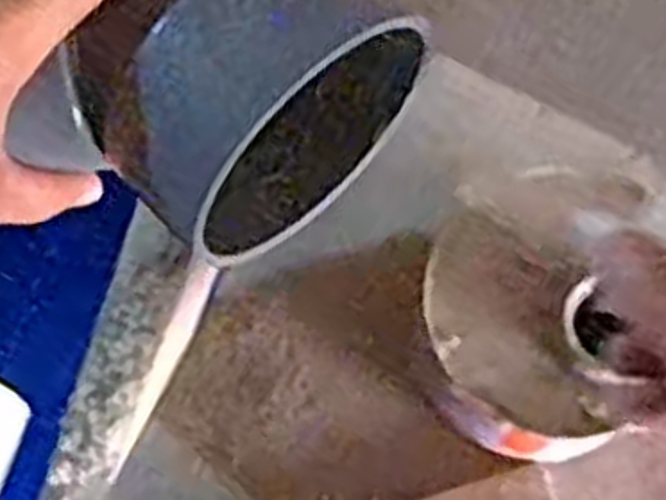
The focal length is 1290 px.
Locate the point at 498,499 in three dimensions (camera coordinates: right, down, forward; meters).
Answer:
(0.067, 0.102, 0.532)

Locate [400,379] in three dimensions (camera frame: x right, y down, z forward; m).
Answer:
(0.028, 0.055, 0.548)

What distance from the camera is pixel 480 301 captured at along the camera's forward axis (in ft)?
1.553

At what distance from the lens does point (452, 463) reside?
1.749 feet

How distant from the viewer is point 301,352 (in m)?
0.558

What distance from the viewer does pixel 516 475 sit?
0.534 m

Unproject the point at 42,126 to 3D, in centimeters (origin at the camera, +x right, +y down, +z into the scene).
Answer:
(-8.7, -3.7, 38.1)

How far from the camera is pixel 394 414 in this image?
544mm

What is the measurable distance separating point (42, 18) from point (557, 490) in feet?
0.996

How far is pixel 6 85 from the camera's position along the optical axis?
36.0 cm

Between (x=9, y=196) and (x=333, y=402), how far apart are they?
0.659 ft

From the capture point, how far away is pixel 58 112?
381 millimetres

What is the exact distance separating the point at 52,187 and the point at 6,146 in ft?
0.101

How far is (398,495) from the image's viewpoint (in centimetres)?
53.2

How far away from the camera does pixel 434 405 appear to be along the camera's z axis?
0.541 meters

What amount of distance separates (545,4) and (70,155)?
666mm

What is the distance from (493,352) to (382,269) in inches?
4.11

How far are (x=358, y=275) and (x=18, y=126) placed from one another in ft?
0.717
